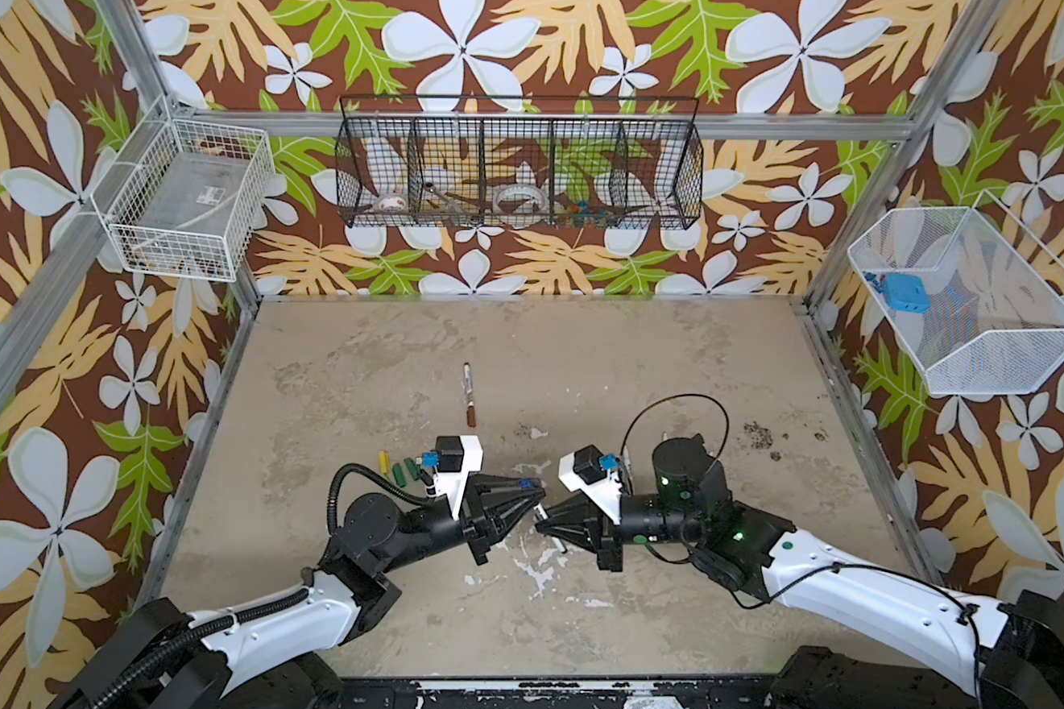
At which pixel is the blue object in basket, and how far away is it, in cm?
(904, 292), 87.3 cm
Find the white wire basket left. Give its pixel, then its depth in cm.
(187, 201), 86.9 cm
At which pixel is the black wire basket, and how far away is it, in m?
(484, 160), 0.983 m
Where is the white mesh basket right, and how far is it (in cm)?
(1003, 317), 78.7 cm
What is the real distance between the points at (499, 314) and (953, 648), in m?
0.892
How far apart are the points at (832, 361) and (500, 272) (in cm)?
69.3
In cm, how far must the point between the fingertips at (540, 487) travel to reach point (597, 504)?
7.7
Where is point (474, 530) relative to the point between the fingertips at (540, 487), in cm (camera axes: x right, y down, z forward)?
-7.4, 3.3, -6.4
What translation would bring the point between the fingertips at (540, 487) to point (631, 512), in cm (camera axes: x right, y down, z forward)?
10.2, 2.3, -3.0
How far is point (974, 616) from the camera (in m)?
0.455
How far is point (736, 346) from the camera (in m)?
1.159
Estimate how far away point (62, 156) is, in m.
0.727
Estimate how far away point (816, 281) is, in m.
1.226
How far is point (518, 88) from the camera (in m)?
0.911
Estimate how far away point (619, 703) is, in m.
0.772
